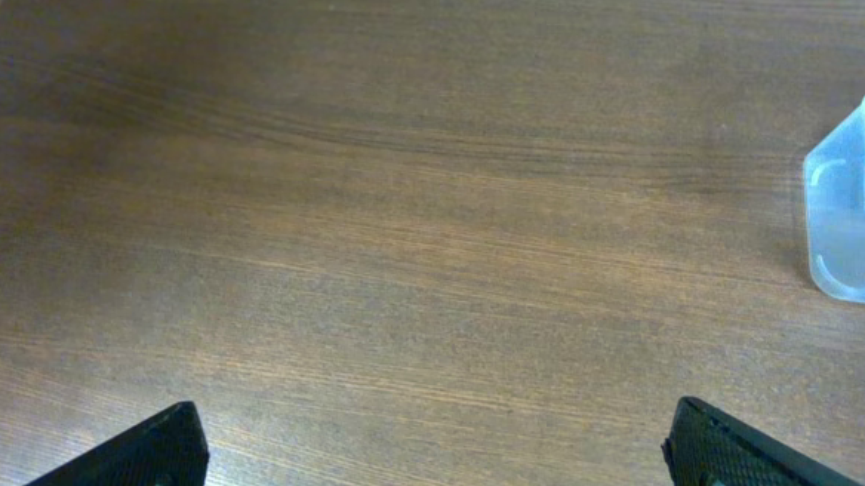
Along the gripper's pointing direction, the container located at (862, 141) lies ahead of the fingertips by 211 mm.
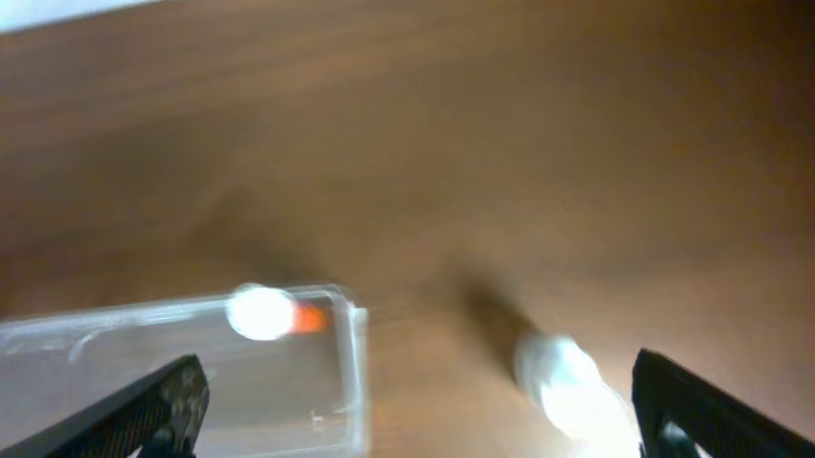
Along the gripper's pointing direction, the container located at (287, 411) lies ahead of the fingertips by 214 mm.
